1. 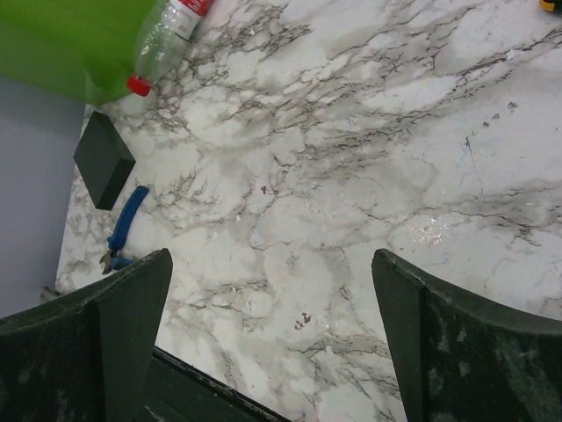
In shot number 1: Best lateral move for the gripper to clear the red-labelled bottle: right.
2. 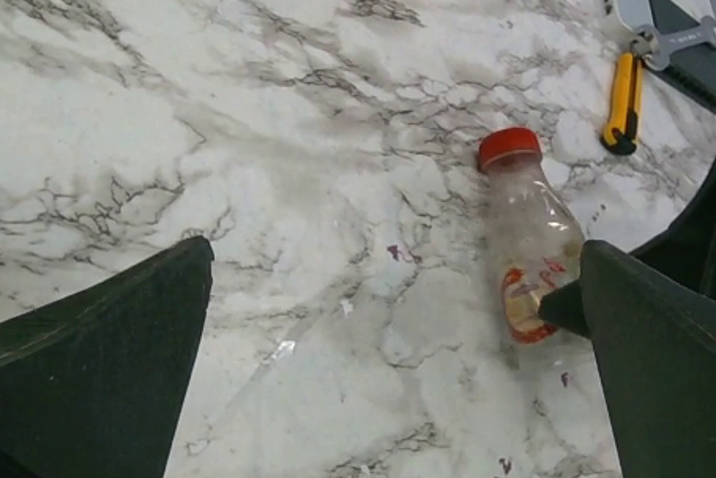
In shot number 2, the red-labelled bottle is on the right.
